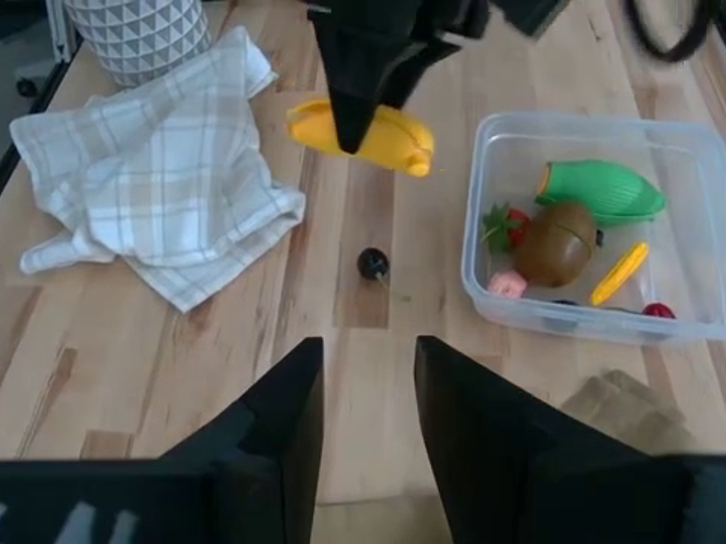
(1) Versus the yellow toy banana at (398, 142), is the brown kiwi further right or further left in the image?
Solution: right
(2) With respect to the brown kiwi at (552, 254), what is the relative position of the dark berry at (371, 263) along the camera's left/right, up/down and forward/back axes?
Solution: 12.2 centimetres left / 0.5 centimetres down / 4.9 centimetres forward
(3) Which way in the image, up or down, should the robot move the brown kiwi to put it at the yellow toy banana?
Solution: up
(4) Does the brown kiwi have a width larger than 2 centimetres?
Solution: yep
